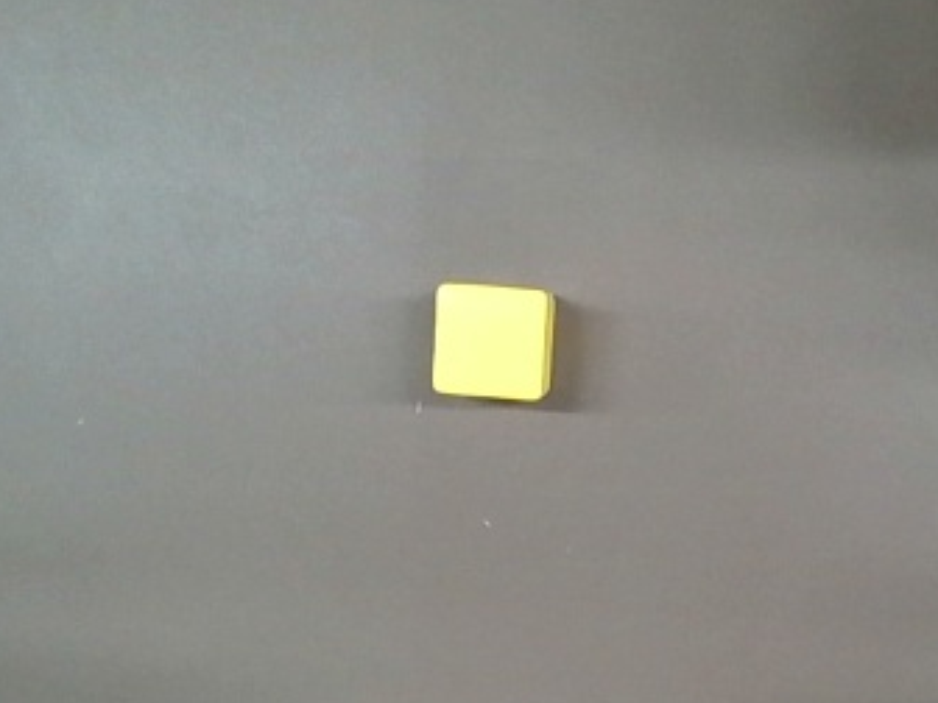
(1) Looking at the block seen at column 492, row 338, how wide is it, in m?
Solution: 0.055 meters
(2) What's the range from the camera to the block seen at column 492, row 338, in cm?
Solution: 48.2 centimeters
